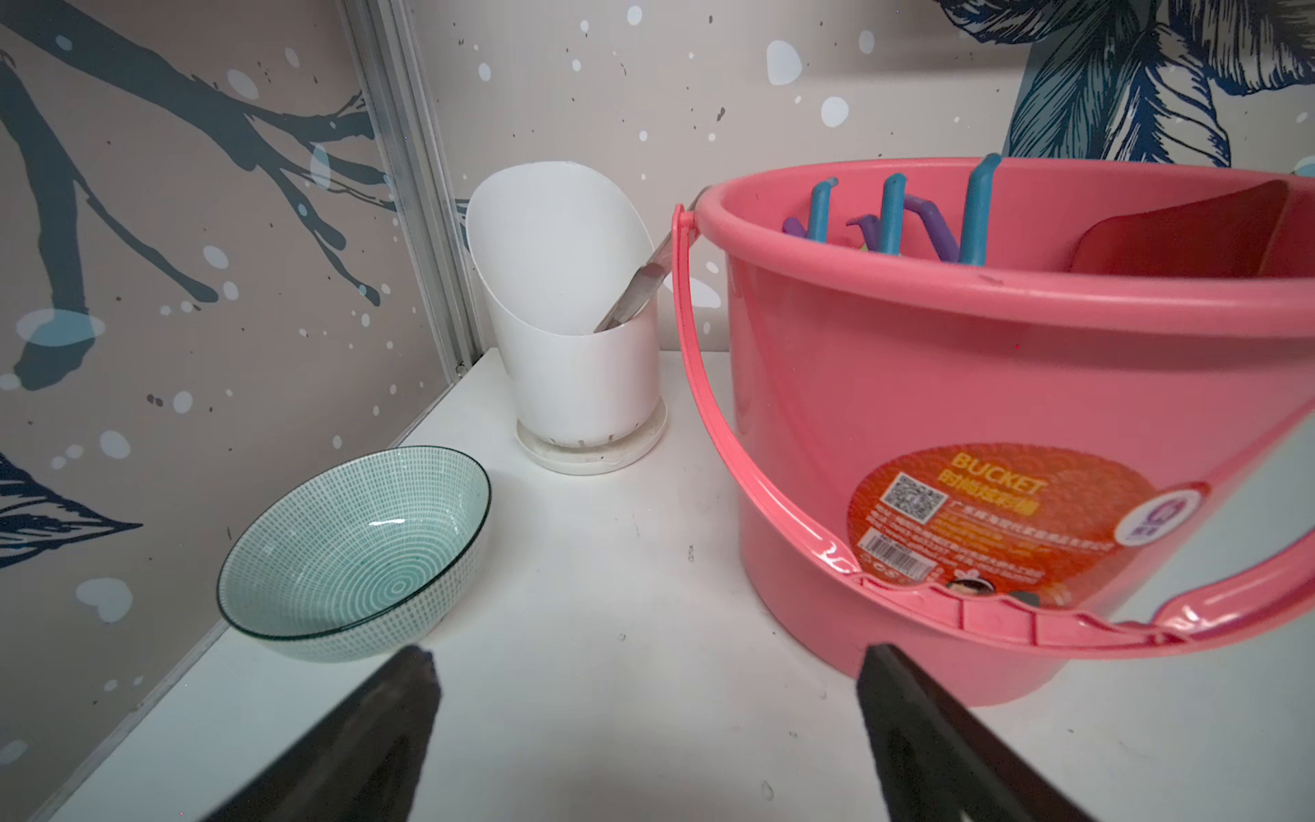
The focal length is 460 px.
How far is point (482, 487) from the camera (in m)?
0.24
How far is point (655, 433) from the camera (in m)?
0.35
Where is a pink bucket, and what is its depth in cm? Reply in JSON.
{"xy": [942, 392], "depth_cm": 11.5}
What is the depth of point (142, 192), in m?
0.26
